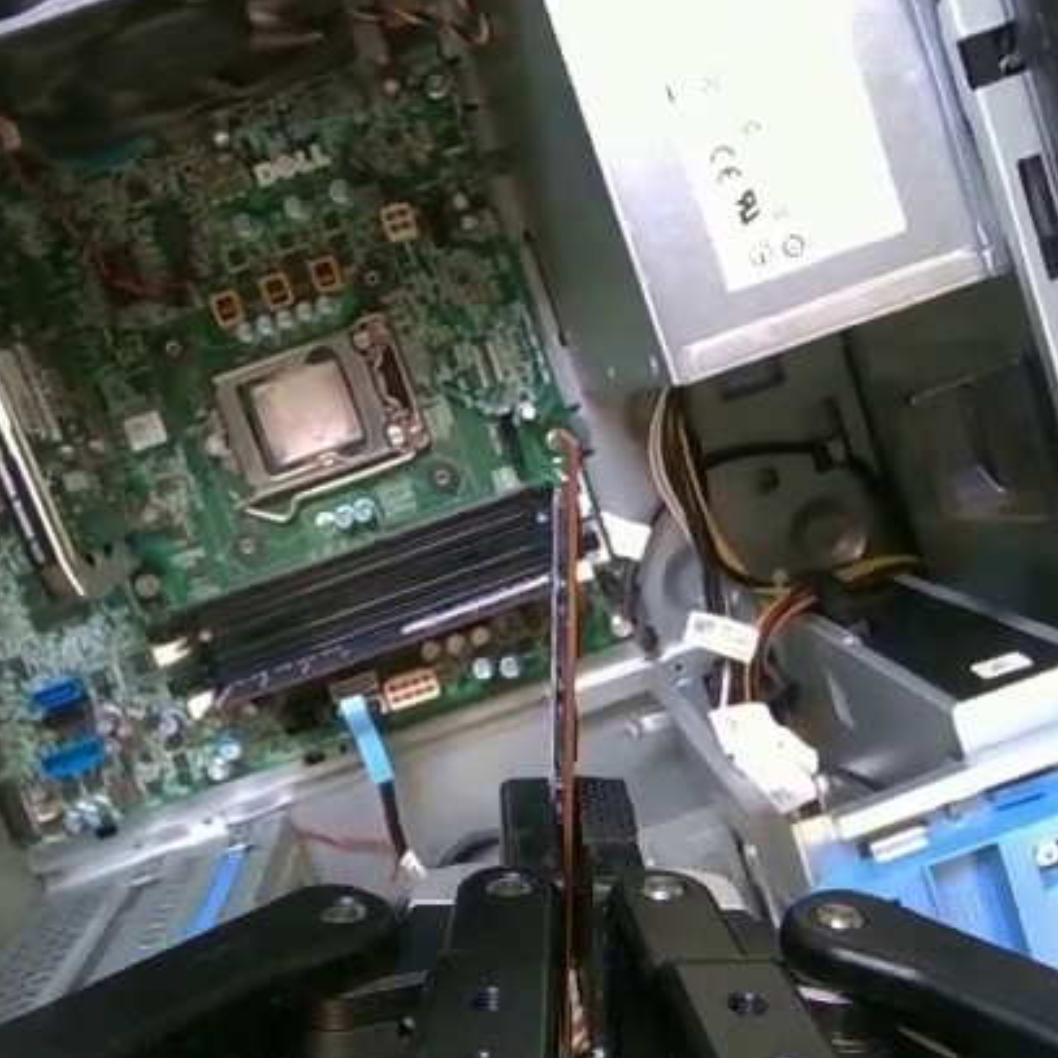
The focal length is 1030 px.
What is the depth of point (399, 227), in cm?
35.6
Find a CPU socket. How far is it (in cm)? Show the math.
Pixel: (318, 414)
Endpoints: (232, 456), (410, 384)
Apparent span = sqrt((410 - 232)^2 + (456 - 384)^2) = 192 px
Actual span ≈ 6.8 cm
Depth = focal length * actual span / apparent span = 1030 * 6.8 / 192 = 36.5 cm
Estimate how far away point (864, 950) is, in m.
0.101
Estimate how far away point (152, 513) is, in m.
0.359
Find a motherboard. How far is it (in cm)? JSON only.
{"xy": [198, 399], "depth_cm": 36.7}
